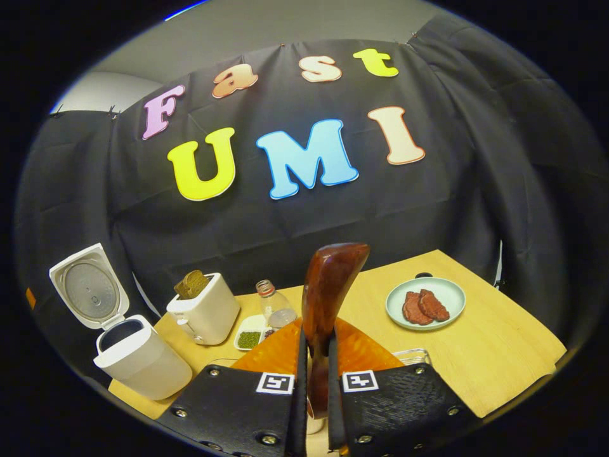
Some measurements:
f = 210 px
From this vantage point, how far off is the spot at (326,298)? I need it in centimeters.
9.4
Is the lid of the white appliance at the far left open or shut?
open
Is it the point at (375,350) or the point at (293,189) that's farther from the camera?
point at (293,189)
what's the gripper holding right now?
a glossy dark brown handle
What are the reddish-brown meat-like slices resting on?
They are on a pale green plate on the right side of the table.
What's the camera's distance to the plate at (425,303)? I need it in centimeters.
38.4
